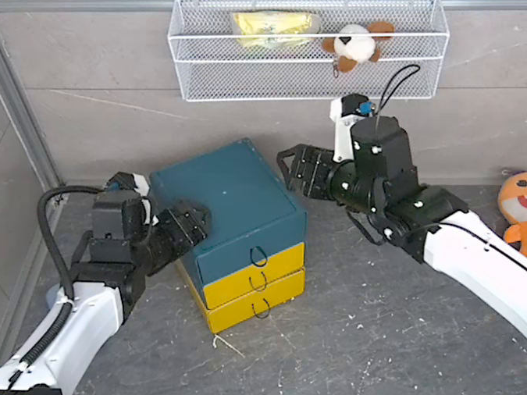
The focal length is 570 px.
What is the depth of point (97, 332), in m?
0.587
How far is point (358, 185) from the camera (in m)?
0.719
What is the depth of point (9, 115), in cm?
109.1
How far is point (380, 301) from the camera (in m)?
1.047
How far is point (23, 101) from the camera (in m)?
1.092
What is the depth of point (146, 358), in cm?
97.4
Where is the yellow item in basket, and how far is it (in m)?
(254, 30), 0.855 m
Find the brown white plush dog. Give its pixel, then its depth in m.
(353, 45), 0.873 m
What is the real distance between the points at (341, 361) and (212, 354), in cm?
22.2
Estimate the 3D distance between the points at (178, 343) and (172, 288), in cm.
11.9
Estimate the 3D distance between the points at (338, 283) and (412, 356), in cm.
19.1
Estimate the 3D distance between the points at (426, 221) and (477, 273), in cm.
8.0
